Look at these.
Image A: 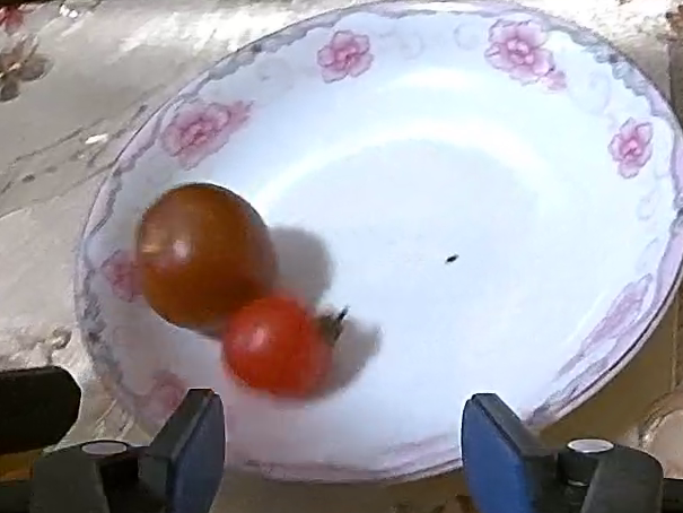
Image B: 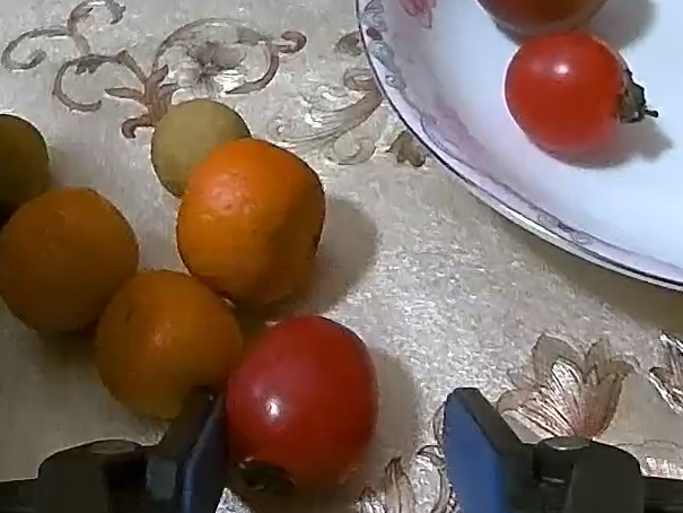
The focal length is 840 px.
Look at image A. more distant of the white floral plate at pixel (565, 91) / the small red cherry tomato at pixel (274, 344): the white floral plate
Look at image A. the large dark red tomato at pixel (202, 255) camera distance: 0.219 m
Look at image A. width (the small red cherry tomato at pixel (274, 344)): 0.030 m
